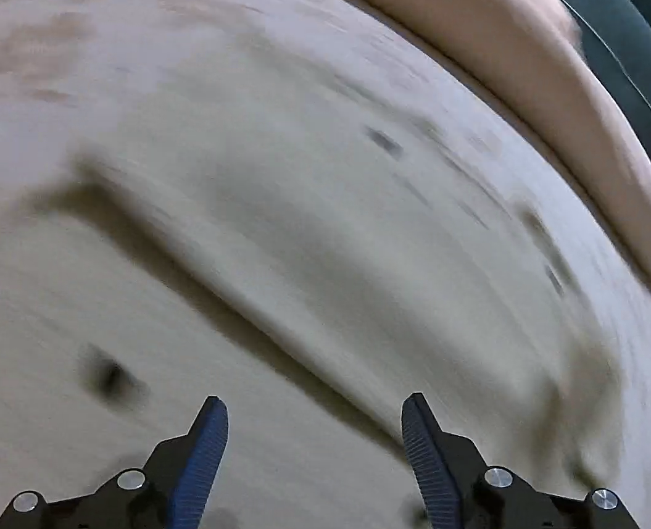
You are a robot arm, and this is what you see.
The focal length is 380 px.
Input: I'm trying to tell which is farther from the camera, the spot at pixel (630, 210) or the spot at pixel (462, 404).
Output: spot at pixel (630, 210)
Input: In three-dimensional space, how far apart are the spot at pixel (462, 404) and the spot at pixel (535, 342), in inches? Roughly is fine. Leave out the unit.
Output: 4
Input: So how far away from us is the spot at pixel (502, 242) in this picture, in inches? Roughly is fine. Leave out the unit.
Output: 13
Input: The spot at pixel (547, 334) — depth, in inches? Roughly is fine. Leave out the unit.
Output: 11
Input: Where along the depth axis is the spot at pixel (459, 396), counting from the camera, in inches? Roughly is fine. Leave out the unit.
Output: 8
